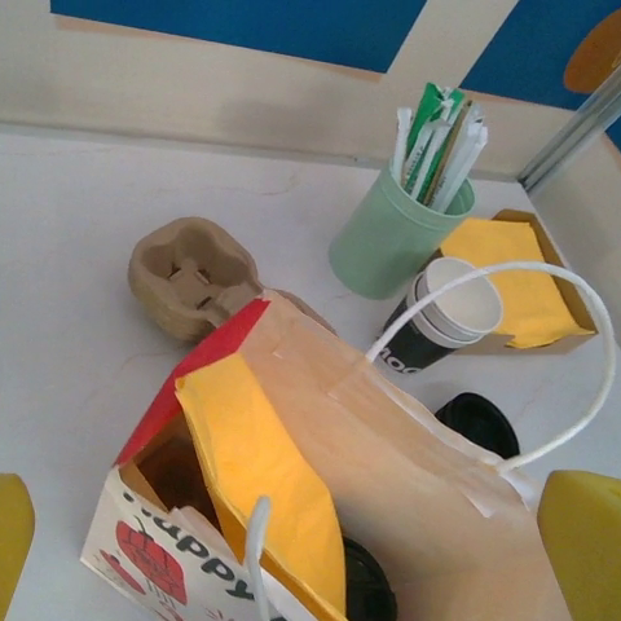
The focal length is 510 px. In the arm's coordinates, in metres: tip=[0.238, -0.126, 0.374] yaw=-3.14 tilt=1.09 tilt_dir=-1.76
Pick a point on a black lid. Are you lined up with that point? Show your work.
Black lid: pixel (371, 600)
Spot straight below the gripper: below the image
Offset right in the image ≈ 0.148 m
Offset up in the image ≈ 0.008 m
Image right, in the arm's axes = (cos(yaw), sin(yaw)) = (cos(-3.14), sin(-3.14)) = (-1.000, -0.002)
Image up, in the arm's axes = (-sin(yaw), cos(yaw)) = (0.002, -1.000)
Move = offset right · image right + offset up · image up = 0.148 · (-1.000, -0.002) + 0.008 · (0.002, -1.000) = (-0.148, -0.008) m
New position = tip + move = (0.238, -0.126) + (-0.148, -0.008) = (0.090, -0.134) m
Distance to move = √((-0.148)² + (-0.008)²) = 0.148 m
Lined up (within 0.02 m)? 0.148 ≥ 0.02, so no
